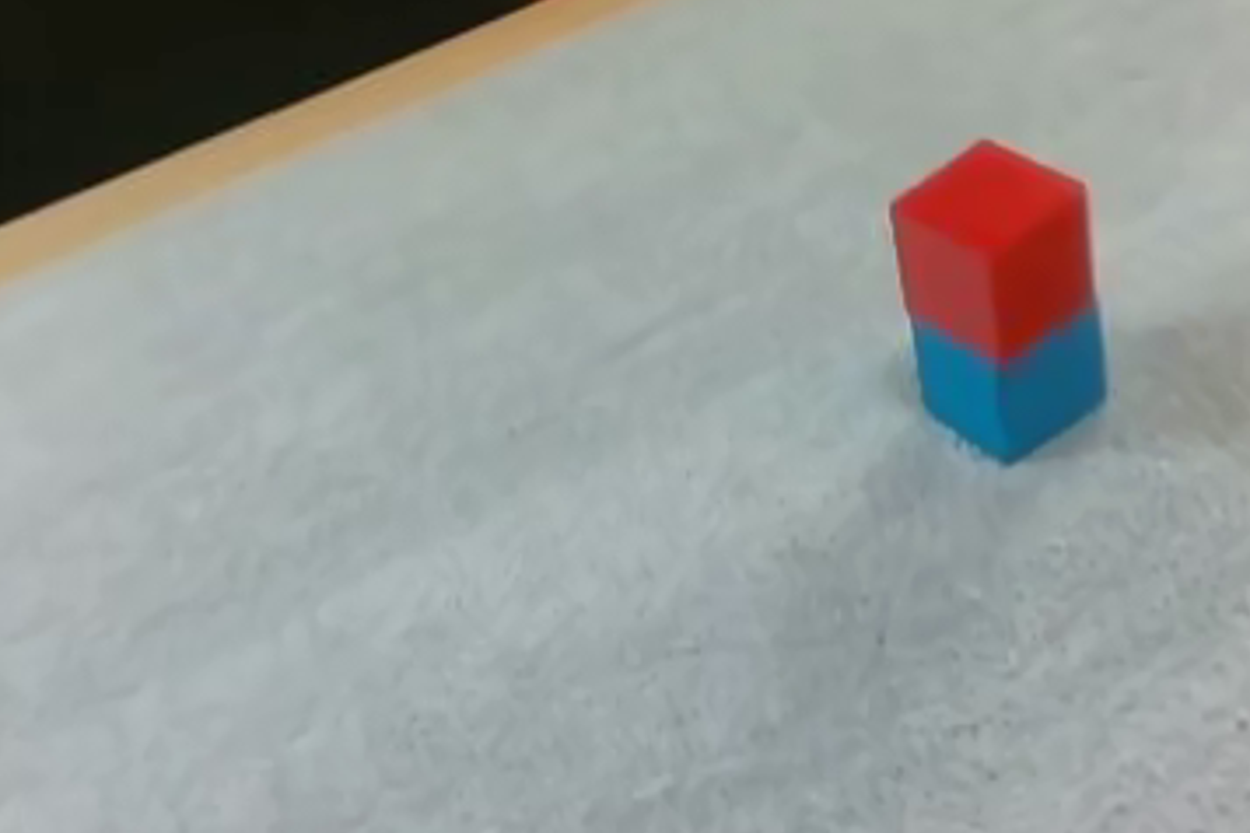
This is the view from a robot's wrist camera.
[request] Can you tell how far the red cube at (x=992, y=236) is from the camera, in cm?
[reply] The camera is 56.5 centimetres from the red cube at (x=992, y=236).
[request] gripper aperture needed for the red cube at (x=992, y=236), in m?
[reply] Roughly 0.062 metres.
